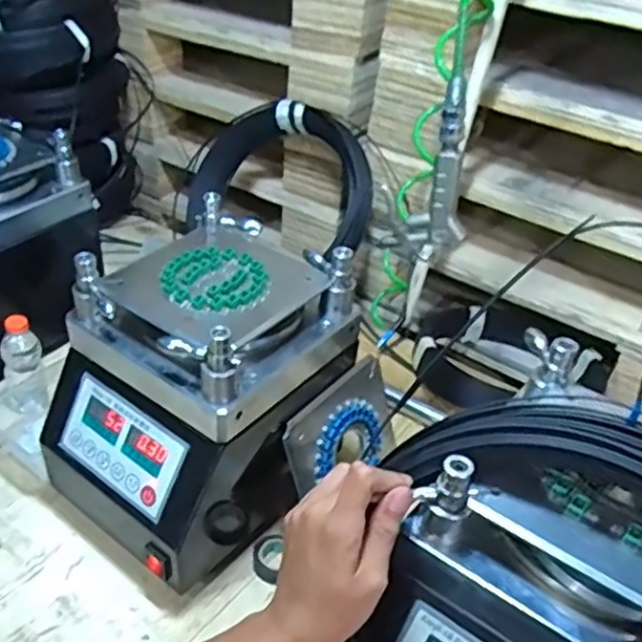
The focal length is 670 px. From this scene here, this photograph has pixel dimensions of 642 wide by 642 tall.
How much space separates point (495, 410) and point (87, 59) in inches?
37.30

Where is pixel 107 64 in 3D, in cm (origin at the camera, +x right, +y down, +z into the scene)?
(-37.1, -43.7, 117.5)

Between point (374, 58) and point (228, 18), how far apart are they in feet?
1.08

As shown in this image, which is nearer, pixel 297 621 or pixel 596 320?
pixel 297 621

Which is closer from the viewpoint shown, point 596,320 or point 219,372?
point 219,372

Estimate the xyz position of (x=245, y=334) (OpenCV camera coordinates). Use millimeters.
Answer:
(-69, 14, 594)

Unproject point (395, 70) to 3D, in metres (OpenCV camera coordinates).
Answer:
(0.098, -0.343, 1.002)

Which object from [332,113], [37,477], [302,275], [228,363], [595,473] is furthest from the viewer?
[332,113]

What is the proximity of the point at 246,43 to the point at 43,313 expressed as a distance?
1.902ft

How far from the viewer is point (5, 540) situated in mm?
684

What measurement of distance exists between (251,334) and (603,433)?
0.29 metres

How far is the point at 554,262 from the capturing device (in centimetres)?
98.1

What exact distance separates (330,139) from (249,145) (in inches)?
5.30

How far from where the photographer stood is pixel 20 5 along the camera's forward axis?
1.06m

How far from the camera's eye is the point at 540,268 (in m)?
0.99

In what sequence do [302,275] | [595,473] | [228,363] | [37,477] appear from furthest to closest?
[37,477], [302,275], [228,363], [595,473]

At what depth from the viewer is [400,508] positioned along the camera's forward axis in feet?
1.44

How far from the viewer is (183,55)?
4.471 ft

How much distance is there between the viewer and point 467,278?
104.2 centimetres

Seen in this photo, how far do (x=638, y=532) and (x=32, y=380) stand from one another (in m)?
0.69

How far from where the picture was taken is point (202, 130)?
1407 millimetres

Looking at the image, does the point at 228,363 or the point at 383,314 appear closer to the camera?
the point at 228,363

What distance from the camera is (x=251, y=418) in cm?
59.3
